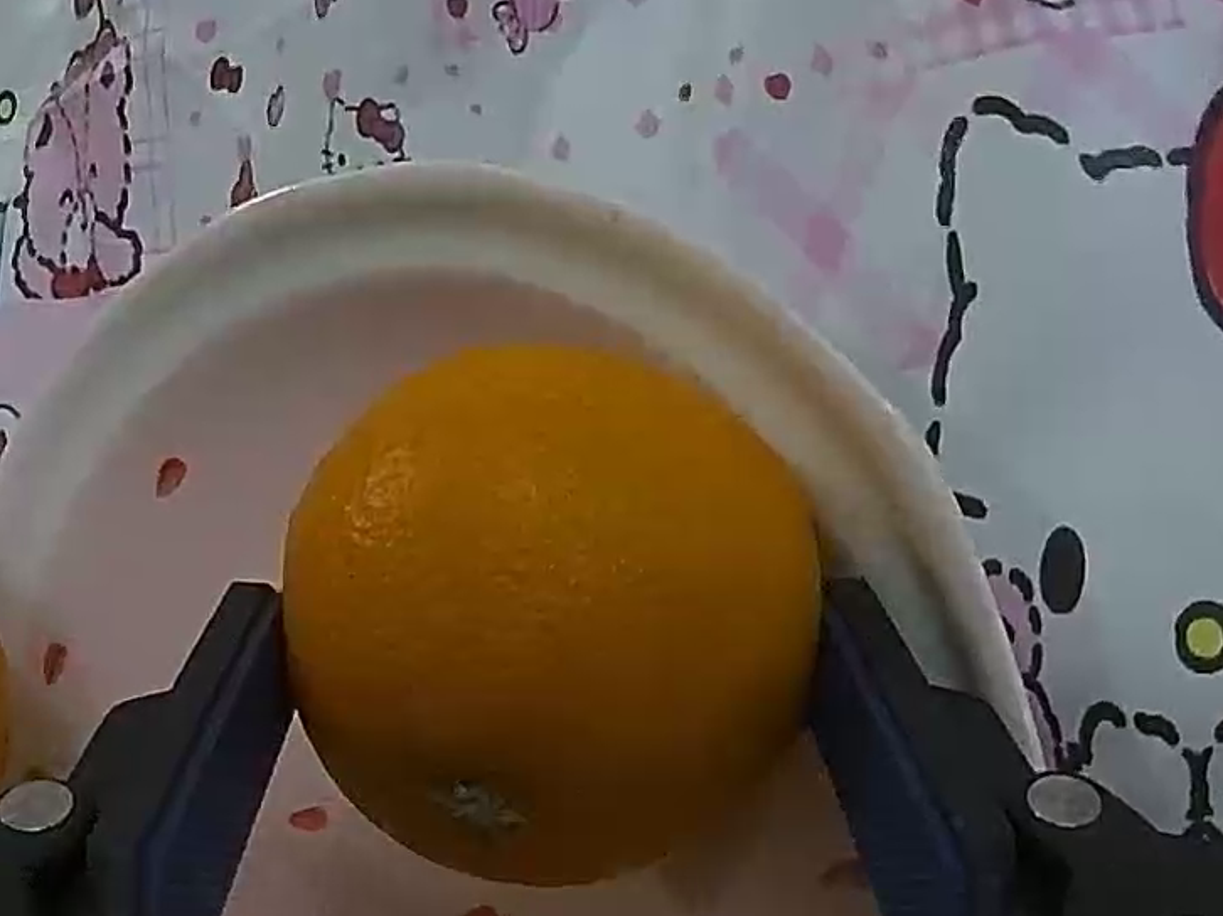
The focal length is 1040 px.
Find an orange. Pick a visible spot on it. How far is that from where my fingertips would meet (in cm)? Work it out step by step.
Where the fingertips would meet: at (556, 626), depth: about 12.9 cm
Orange: at (548, 575), depth: about 9.6 cm
Forward = object depth - fingertip depth = 9.6 - 12.9 = -3.3 cm
Right of the fingertips: about -0.1 cm
Down from the fingertips: about -1.5 cm
Straight-line distance = sqrt(forward^2 + right^2 + down^2) = sqrt((-3.3)^2 + (-0.1)^2 + (-1.5)^2) = 3.6 cm
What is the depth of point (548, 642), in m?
0.094
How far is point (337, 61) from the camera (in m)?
0.176
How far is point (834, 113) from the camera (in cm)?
13.5
